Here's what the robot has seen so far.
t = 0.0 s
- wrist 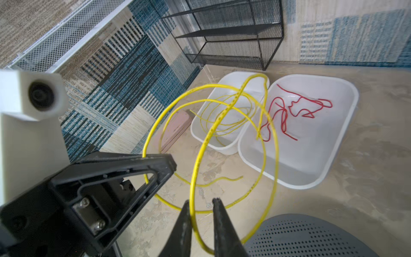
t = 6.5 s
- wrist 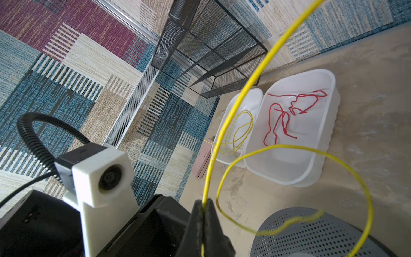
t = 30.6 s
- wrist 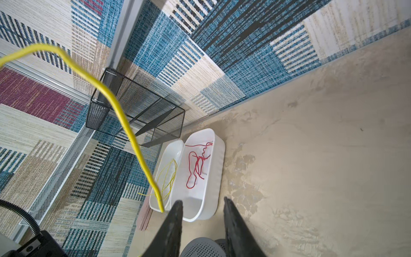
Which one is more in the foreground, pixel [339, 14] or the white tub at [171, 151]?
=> Pixel [339, 14] is the nearer one.
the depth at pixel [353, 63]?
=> About 11.3 inches from the camera.
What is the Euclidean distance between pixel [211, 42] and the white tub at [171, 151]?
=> Estimated: 17.3 inches.
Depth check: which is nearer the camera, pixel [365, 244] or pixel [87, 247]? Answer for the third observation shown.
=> That's pixel [365, 244].
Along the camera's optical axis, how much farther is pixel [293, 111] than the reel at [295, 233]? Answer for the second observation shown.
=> Just about 6.4 inches.
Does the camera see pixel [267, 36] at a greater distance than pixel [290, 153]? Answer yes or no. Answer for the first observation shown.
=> yes
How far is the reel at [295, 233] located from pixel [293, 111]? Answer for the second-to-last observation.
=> I get 10.7 inches.
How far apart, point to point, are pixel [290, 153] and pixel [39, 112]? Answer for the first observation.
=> About 15.5 inches, straight-line.
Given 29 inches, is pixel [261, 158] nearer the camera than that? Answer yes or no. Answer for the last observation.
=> yes
